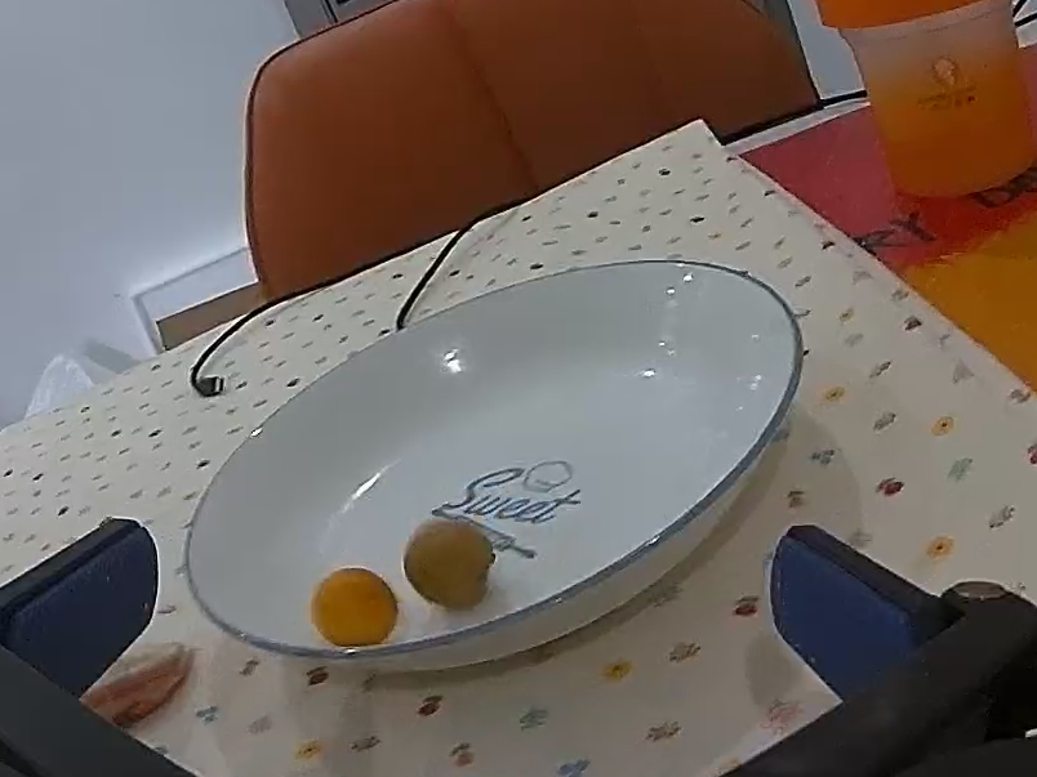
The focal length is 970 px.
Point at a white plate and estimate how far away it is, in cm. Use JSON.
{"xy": [704, 352], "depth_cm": 32.3}
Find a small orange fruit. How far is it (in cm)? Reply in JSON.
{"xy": [356, 606], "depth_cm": 25.5}
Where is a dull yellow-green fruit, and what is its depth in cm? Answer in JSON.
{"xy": [449, 565], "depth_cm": 26.5}
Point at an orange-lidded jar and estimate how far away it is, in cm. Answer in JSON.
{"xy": [930, 68], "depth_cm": 37.9}
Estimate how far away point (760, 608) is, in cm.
23.2
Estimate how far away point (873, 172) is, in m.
0.46
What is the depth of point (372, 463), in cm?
36.4
